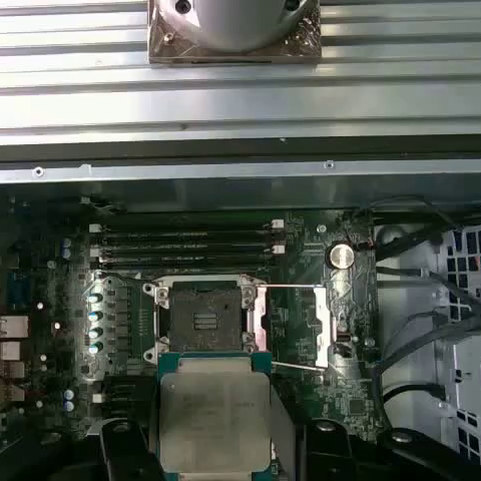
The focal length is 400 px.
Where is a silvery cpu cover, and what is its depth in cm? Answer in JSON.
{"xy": [189, 30], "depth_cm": 35.0}
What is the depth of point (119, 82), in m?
0.37
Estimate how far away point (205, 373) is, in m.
0.15
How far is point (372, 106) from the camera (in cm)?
36.0
